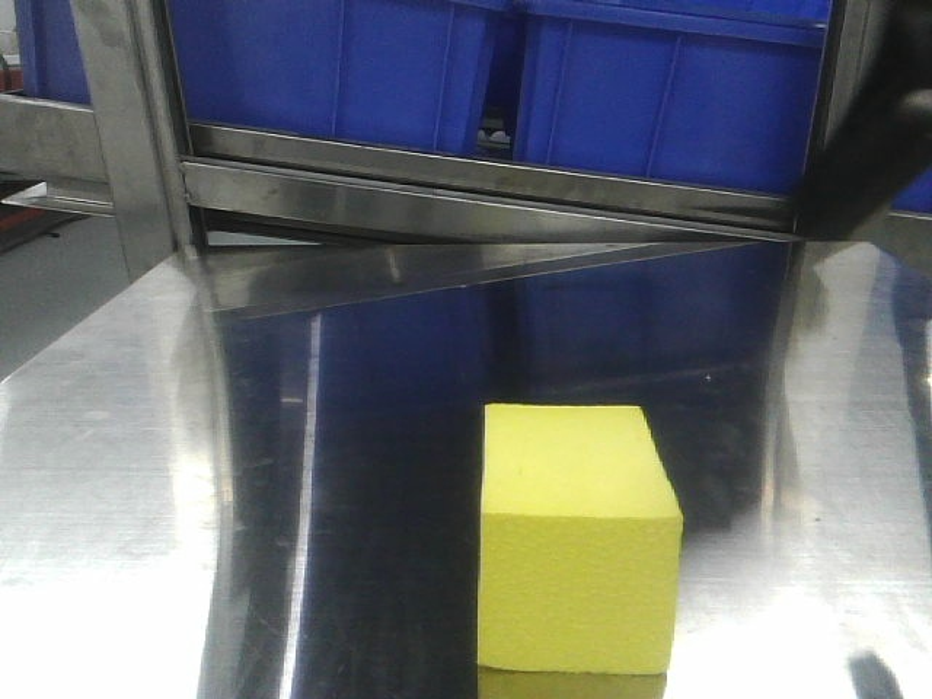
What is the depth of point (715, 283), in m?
0.75
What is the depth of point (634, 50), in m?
0.67
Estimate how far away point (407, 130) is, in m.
0.70
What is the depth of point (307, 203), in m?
0.66
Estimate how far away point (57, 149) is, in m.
0.68
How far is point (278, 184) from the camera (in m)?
0.65
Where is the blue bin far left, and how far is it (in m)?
(54, 61), 0.708 m
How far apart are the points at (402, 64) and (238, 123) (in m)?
0.17
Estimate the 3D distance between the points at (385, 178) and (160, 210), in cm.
20.7
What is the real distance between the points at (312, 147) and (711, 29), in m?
0.39
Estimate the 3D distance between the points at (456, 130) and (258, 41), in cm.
20.4
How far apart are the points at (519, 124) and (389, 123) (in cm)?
12.9
